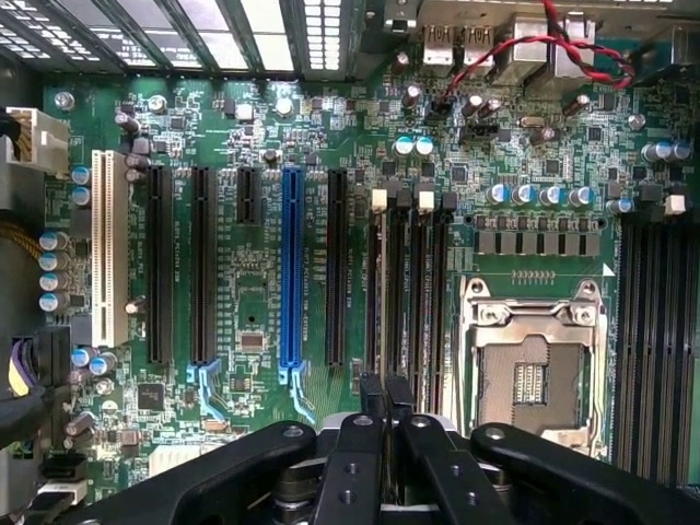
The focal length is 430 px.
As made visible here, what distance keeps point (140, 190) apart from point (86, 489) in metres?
0.14

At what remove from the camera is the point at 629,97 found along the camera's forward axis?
8.19 inches

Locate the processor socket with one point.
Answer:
(531,376)

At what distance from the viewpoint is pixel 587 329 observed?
0.680 ft

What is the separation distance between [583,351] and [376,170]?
0.13 m

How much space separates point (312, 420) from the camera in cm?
20.0

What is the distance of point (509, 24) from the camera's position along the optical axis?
0.18 meters

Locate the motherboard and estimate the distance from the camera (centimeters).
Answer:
(361, 120), 20.3 centimeters

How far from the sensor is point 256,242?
203mm

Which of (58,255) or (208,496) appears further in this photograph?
(58,255)

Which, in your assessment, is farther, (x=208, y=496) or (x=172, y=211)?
(x=172, y=211)

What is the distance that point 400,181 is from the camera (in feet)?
0.67

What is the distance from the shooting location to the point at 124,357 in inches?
7.95

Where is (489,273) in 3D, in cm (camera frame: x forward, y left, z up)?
(20.8, -6.8, -0.3)

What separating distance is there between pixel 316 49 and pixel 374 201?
0.07 meters

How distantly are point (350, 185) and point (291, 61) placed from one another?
0.193 feet

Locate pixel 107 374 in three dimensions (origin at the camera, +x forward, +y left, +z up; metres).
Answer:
(0.202, 0.114, -0.051)

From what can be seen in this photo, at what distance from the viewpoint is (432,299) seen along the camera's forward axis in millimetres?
205
